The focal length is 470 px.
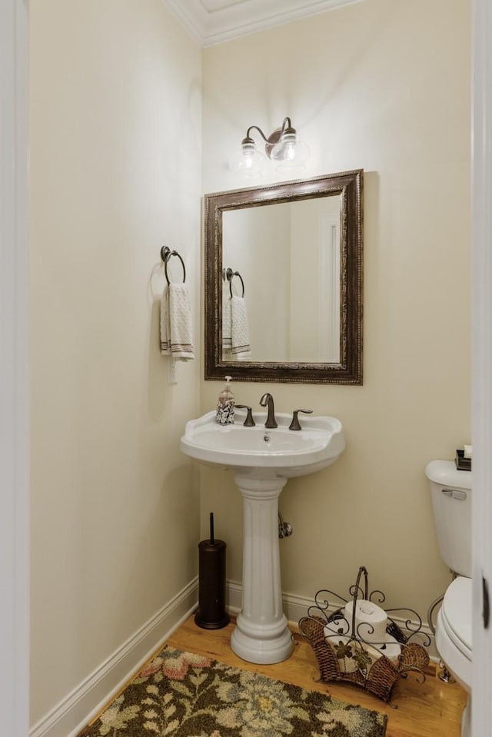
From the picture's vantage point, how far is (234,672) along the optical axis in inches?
71.8

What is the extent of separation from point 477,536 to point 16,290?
0.71 metres

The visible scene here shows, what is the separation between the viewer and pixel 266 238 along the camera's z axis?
2.23 m

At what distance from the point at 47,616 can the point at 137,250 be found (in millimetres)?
1326

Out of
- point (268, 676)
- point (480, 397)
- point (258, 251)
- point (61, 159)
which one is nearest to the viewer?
point (480, 397)

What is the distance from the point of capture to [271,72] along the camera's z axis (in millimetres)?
2189

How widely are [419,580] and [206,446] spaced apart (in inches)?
41.6

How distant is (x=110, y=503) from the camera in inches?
67.8

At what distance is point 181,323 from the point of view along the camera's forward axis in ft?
6.54

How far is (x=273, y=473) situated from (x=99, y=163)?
1.28 m

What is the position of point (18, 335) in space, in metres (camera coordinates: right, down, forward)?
(-0.35, -0.05, 0.71)

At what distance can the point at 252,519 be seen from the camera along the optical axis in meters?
1.97

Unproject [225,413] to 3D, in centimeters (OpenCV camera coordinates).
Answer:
(-10, 21, 218)

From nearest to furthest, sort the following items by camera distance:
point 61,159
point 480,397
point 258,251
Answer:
1. point 480,397
2. point 61,159
3. point 258,251

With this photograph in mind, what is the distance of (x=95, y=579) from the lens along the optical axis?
1648 mm

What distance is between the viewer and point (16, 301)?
707 mm

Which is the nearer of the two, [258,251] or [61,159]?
[61,159]

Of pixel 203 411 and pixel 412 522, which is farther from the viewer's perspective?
pixel 203 411

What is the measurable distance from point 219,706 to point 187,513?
2.67 ft

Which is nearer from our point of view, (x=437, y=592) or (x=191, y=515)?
(x=437, y=592)

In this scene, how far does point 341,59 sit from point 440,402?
1.55 meters

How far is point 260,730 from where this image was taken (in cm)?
155

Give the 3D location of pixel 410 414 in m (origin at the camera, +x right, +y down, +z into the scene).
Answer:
(0.69, 0.19, 1.94)
